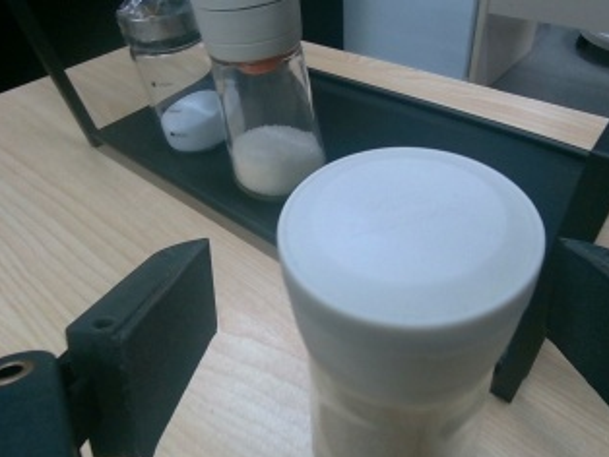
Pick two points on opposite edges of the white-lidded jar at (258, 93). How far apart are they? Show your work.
Real size ≈ 5.5 cm
Endpoints: (221, 103), (309, 82)
Size in pixels = √((309 - 221)² + (103 - 82)²) = 90 px
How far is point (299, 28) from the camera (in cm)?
22.9
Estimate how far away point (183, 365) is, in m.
0.083
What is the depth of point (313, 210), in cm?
9.5
